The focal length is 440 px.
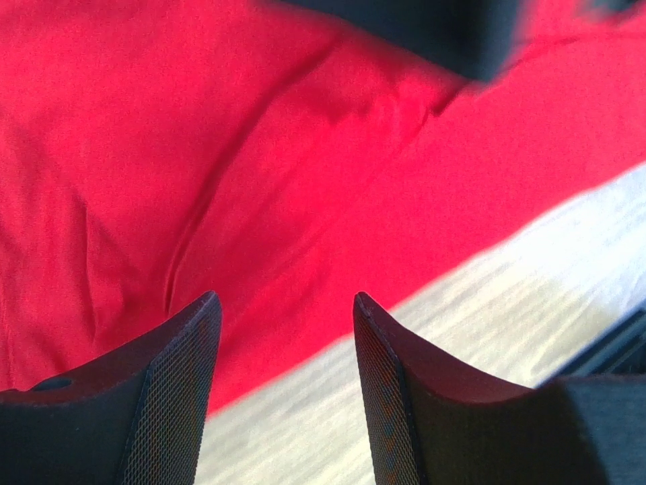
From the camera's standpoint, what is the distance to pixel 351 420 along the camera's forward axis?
0.877 ft

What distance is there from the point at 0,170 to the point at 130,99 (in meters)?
0.057

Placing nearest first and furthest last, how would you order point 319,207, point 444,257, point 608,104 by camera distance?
1. point 319,207
2. point 444,257
3. point 608,104

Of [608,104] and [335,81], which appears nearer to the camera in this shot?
[335,81]

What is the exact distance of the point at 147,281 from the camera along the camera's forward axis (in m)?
0.195

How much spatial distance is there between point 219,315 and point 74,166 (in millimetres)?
92

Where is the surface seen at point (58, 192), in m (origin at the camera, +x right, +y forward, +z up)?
(-0.108, 0.172, 0.020)

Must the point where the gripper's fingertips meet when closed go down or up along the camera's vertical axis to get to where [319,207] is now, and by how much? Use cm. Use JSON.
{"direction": "up", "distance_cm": 3.9}

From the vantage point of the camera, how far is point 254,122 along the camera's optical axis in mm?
208

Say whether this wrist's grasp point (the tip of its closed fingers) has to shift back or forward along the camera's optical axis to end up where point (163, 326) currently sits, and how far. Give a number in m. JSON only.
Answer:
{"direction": "back", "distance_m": 0.038}

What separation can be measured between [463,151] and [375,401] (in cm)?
21.2

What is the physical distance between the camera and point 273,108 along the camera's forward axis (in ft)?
0.687

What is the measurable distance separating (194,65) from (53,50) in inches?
2.16

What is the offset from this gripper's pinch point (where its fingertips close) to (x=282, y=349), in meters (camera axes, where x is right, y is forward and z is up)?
(-0.009, 0.086, -0.037)

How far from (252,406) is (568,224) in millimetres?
275

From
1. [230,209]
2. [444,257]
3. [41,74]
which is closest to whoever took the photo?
[41,74]

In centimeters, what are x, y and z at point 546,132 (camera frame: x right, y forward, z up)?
(15.8, 31.6, 7.8)

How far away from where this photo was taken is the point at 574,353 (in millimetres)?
378

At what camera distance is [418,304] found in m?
0.279

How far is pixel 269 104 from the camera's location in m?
0.210

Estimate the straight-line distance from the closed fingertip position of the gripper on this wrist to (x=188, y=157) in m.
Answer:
0.090

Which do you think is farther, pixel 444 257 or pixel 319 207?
pixel 444 257

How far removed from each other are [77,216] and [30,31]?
0.072 metres

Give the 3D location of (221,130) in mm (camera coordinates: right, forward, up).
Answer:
(-47, 200, 52)

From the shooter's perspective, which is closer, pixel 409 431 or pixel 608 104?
pixel 409 431

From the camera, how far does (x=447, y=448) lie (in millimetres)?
54

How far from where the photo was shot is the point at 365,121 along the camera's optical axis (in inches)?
9.32
